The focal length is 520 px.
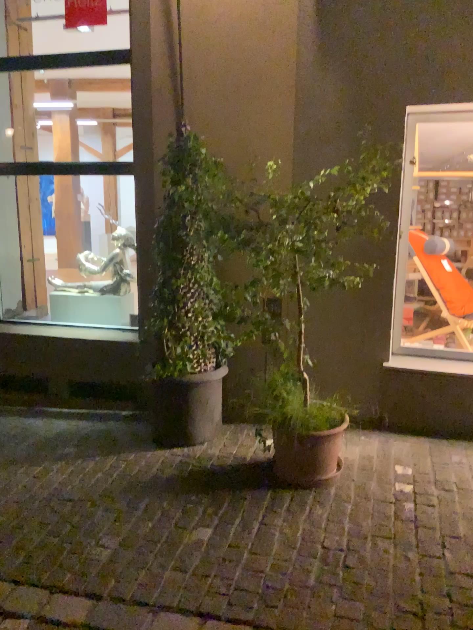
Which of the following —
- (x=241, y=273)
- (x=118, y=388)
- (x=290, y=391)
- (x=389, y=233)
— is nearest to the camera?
(x=290, y=391)

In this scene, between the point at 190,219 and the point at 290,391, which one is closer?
the point at 290,391

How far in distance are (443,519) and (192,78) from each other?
10.8ft

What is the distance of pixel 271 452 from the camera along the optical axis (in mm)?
3072

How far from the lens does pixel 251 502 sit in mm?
2908

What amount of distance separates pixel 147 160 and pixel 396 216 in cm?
190

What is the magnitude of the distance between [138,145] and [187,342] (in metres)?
1.65

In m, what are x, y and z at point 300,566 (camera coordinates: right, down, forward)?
(0.29, 1.17, 2.37)

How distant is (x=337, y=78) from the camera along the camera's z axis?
11.7 ft

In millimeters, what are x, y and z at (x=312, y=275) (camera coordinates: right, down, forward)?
(367, -154, 2486)

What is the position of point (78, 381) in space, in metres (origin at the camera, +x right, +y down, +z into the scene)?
(-1.35, 0.63, 4.51)

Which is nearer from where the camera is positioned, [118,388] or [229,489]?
[229,489]

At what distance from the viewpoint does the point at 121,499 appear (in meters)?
2.95

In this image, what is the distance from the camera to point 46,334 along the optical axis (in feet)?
14.6

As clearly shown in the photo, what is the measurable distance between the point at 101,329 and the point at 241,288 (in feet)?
5.92

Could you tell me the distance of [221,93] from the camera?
3783 millimetres

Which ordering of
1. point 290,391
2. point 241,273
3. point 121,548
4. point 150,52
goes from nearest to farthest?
point 121,548 < point 290,391 < point 241,273 < point 150,52

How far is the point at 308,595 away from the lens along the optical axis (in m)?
2.18

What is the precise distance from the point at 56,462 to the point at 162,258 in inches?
59.1

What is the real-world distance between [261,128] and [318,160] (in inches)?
18.9

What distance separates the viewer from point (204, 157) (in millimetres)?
3459

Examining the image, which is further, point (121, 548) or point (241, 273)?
point (241, 273)

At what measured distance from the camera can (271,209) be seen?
8.46 ft
